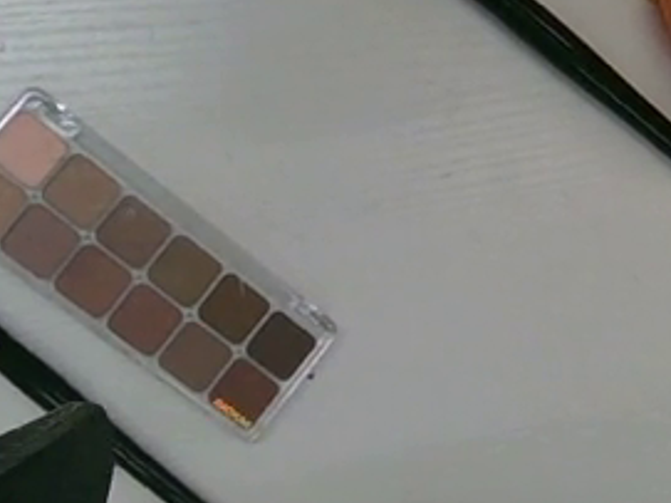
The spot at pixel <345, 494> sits 349mm from the camera.
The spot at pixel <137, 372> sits 334mm from the camera.
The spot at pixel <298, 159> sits 345mm from the camera.
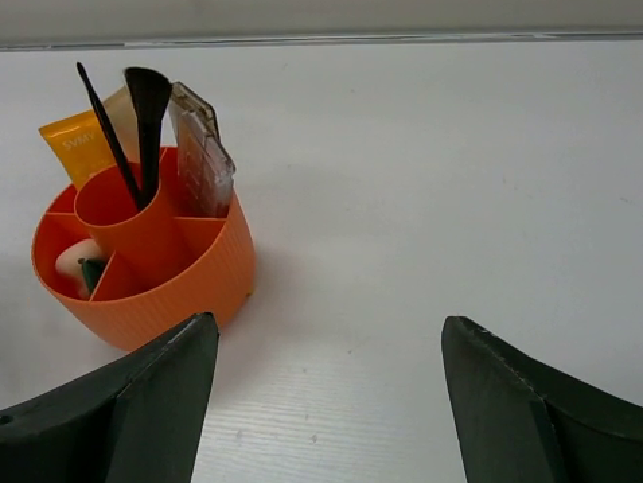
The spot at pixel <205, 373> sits 139mm from the camera.
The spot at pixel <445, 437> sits 341mm from the camera.
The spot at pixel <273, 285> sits 438mm from the camera.
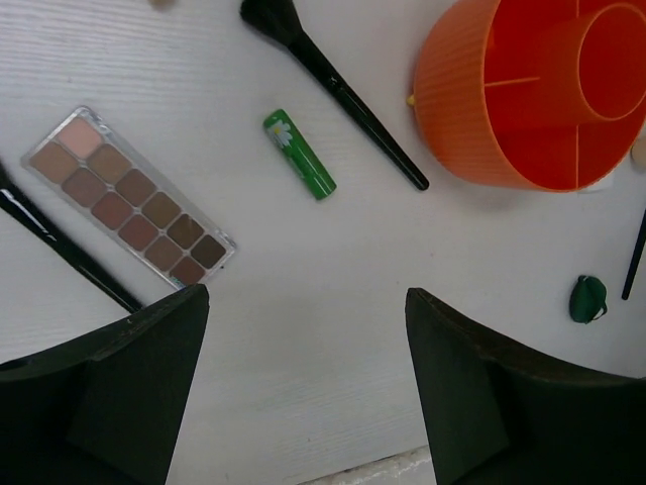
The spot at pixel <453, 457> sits 95mm from the camera.
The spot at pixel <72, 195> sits 241mm from the camera.
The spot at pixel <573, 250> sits 401mm from the camera.
